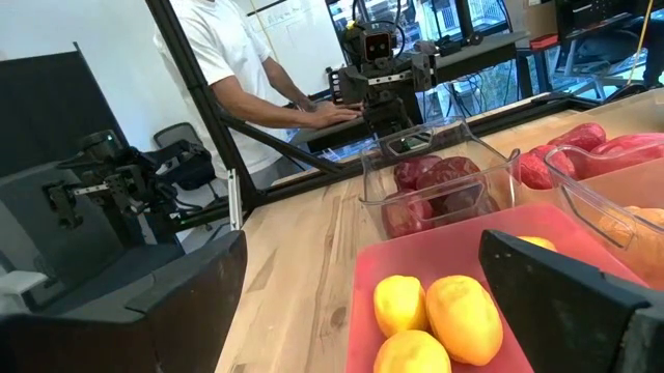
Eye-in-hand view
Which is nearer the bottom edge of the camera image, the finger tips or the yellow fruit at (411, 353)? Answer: The yellow fruit at (411, 353).
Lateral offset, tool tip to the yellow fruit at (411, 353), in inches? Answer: 1.5 inches to the right.
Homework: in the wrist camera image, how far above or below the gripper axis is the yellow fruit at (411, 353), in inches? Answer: 5.1 inches down.
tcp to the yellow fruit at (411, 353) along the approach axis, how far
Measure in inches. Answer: 3.0 inches.
